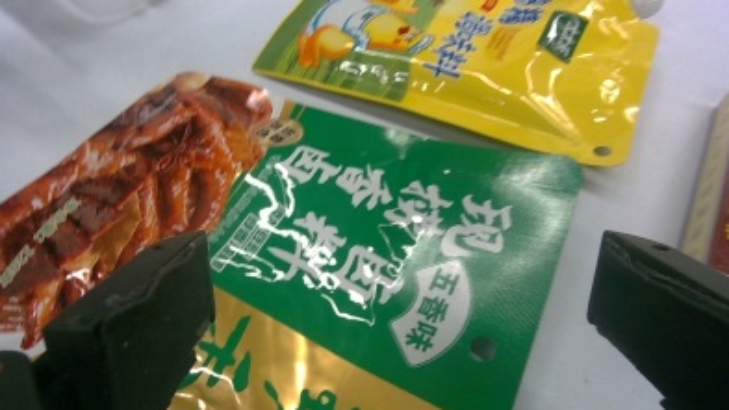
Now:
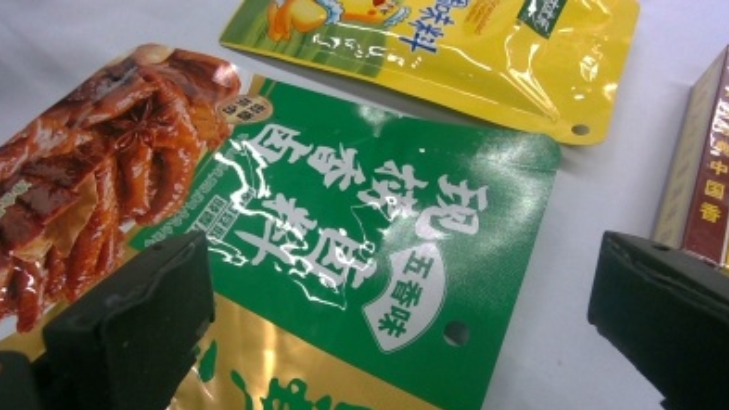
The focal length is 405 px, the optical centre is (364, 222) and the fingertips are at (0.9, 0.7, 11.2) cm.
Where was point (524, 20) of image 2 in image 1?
[544, 46]
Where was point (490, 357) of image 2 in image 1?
[516, 373]
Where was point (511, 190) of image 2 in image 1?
[534, 210]
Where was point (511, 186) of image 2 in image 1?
[534, 206]
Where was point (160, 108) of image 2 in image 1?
[198, 132]
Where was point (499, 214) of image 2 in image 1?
[523, 233]
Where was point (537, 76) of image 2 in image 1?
[558, 100]
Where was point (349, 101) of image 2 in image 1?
[375, 124]
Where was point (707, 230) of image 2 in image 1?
out of view
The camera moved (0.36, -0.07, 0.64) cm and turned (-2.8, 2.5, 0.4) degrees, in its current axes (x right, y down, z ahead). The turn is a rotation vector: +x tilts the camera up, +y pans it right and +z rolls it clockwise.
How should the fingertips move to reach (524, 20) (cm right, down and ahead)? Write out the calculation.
Same point in image 1: (544, 46)
Lens distortion: small
With the camera's turn undone = (544, 46) rotated by (2.8, -2.5, -0.4) degrees = (526, 24)
Shift in y = 24 − 20 = 4 px, too small to triangulate
Depth ≈ 19.4 cm
Right of the camera = (x − centre x) × depth ÷ focal length = (524 − 364) × 19.4 ÷ 405 = 7.7 cm
Down from the camera = (y − centre y) × depth ÷ focal length = (20 − 222) × 19.4 ÷ 405 = -9.7 cm
From the fingertips = (right, down, depth) − fingertips = (7.7, -9.7, 19.4) − (0.9, 0.7, 11.2) = (6.8, -10.4, 8.2) cm
Between the fingers? no
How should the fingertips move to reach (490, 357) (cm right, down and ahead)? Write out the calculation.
Same point in image 1: (516, 373)
Lens distortion: small, but the shift is too small to rely on once the turn is undone
Depth ≈ 12.3 cm
Right of the camera = (x − centre x) × depth ÷ focal length = (490 − 364) × 12.3 ÷ 405 = 3.8 cm
Down from the camera = (y − centre y) × depth ÷ focal length = (357 − 222) × 12.3 ÷ 405 = 4.1 cm
From the fingertips = (right, down, depth) − fingertips = (3.8, 4.1, 12.3) − (0.9, 0.7, 11.2) = (2.9, 3.4, 1.1) cm
Between the fingers? no
